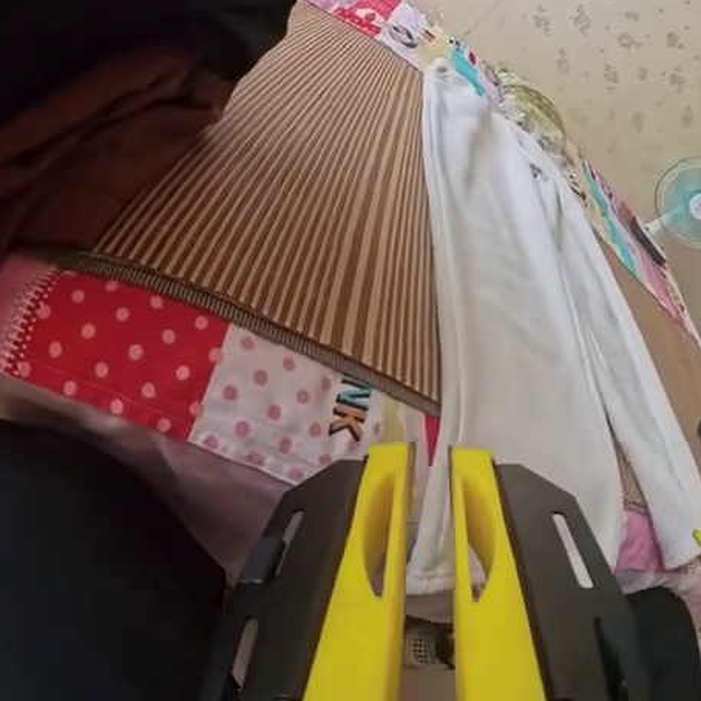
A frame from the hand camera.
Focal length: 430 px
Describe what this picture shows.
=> A yellow and black gripper is held over a white garment lying on a brown striped mat, with colorful patterned fabric underneath and a fan in the background.
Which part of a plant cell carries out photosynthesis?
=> The chloroplast
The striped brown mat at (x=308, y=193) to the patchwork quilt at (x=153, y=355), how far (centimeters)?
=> The distance is about 27.2 cm.
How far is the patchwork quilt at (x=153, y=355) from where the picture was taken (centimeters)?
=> Roughly 32.0 cm.
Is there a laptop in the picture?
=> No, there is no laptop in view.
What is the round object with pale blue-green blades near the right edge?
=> It is an electric fan.
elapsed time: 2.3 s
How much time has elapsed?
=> 2.3 s
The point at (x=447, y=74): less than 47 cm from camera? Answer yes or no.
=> no
